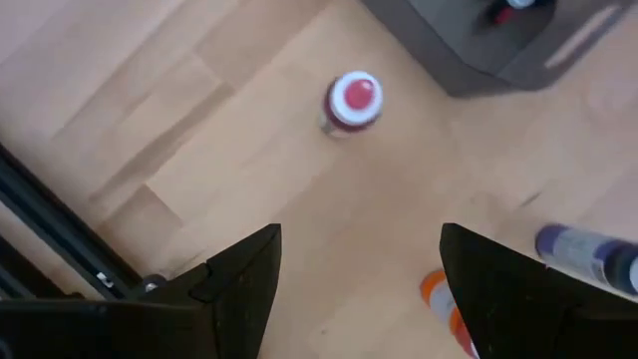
Q: Along the gripper's forward direction, how far do the fingertips have left to the orange-capped bottle at x=438, y=293?
A: 115mm
Q: Find the left/right offset of the orange-capped bottle at x=438, y=293 relative to the tips of the gripper.
A: 82mm to the right
Q: Up-down offset from the TCP line to the orange-capped bottle at x=438, y=293, per the wrist camera?
A: 115mm down
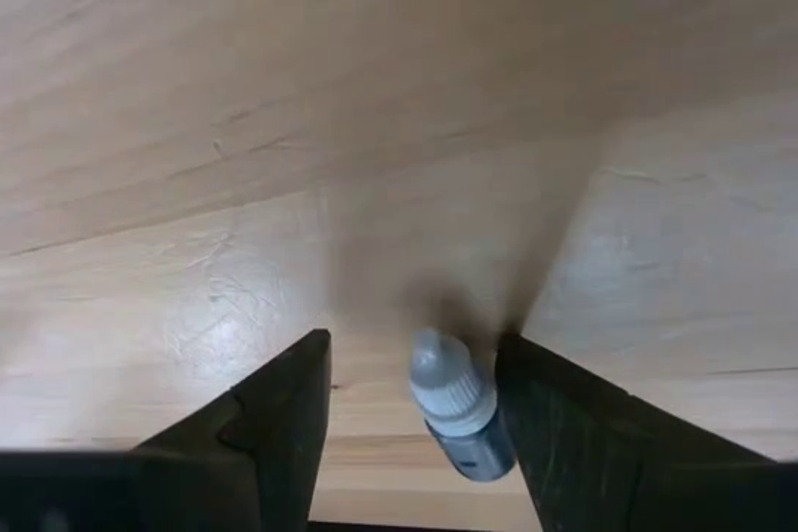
Q: Find the left/right offset of the food coloring bottle at x=457, y=411 relative to the tips of the gripper.
A: 7mm to the right
Q: Up-down offset from the TCP line to the food coloring bottle at x=457, y=411, per the wrist camera?
A: 11mm down
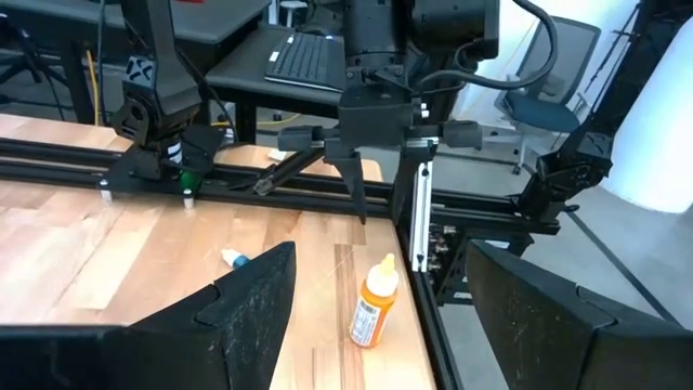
Q: Up-down offset from the TCP line to the orange bottle at x=374, y=303, per the wrist camera?
A: 151mm down
